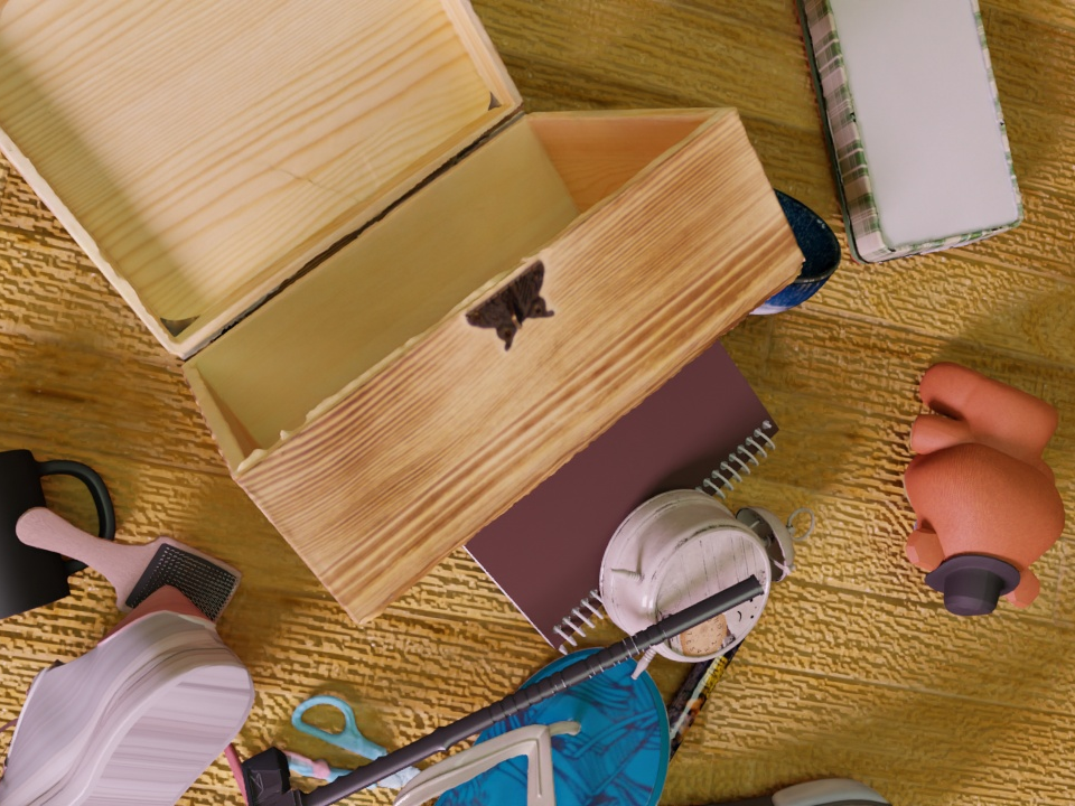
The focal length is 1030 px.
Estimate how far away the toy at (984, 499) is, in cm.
68.6
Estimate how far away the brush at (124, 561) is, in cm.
58.7
